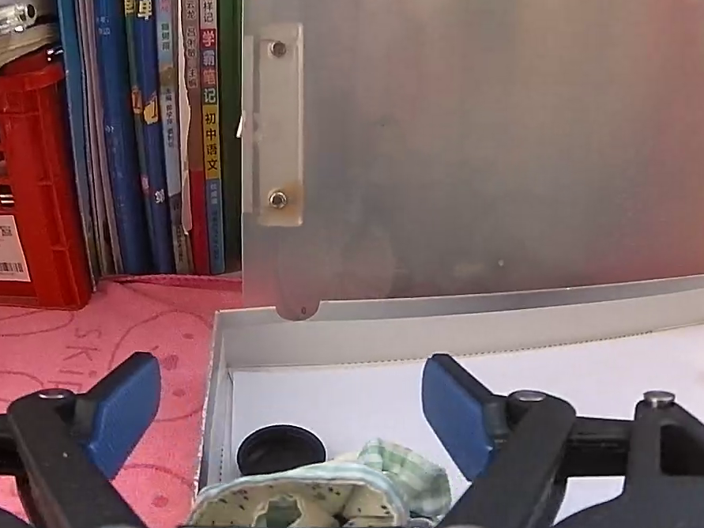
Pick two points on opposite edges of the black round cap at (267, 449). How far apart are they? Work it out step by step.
Real span ≈ 3.3 cm
Endpoints: (236, 456), (319, 440)
Span in the image = sqrt((319 - 236)^2 + (456 - 440)^2) = 85 px
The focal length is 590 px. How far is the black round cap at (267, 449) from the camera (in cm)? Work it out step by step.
Distance = focal length * real span / span in the image = 590 * 3.3 / 85 = 22.9 cm
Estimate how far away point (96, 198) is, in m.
0.32
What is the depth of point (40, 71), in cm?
26.8
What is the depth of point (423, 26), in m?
0.28
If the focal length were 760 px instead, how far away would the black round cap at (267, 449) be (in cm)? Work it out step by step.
Distance = focal length * real span / span in the image = 760 * 3.3 / 85 = 29.5 cm
